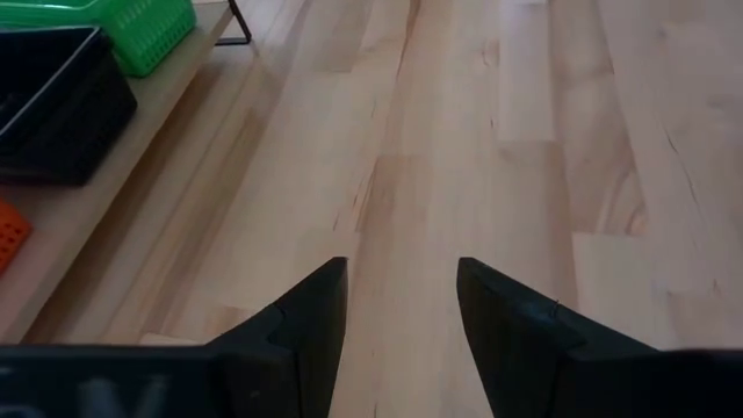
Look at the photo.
Input: How far away is the green basket at column 145, row 24 from the hand's fingertips?
Output: 33.7 cm
Input: Find: distance between gripper tips and the black basket at column 67, row 103.
Output: 27.1 cm
